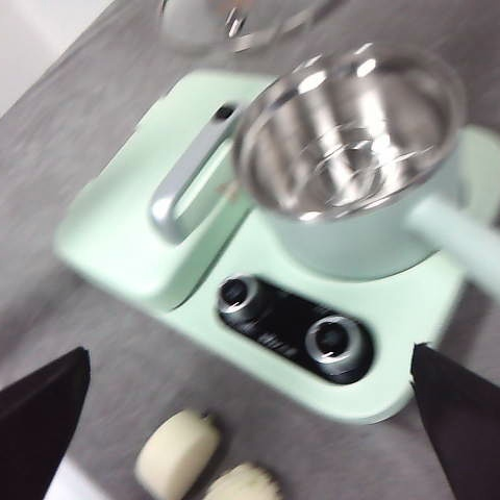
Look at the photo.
to reach the steamer at (351, 156) do the jaws go right? Reply YES or NO. Answer: YES
Compute the up-down displacement of the steamer at (351, 156) from the gripper's pointing axis in the end effector's frame. (Unit: inches) Answer: up 0.4 inches
The gripper needs to line up with the smooth bun at (177, 451); what side-to-side move does that take (inches)? Answer: left 2.1 inches
How far is the smooth bun at (177, 451) displaced vertically from the end effector's aim, in the end effector frame (inches)? Answer: down 7.5 inches
How far does the TCP still need to travel forward to reach the level of the smooth bun at (177, 451) (inches)? Answer: 6.4 inches
